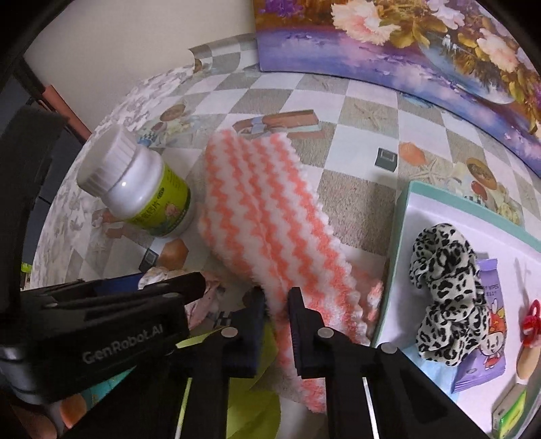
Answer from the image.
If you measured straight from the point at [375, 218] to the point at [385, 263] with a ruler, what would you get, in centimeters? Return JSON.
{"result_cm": 3.6}

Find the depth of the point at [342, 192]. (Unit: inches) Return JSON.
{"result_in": 6.3}

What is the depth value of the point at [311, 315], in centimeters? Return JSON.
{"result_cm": 9.2}

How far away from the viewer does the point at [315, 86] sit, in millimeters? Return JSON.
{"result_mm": 215}

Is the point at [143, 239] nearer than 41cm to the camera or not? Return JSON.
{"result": true}

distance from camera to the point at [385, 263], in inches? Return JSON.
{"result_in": 5.3}

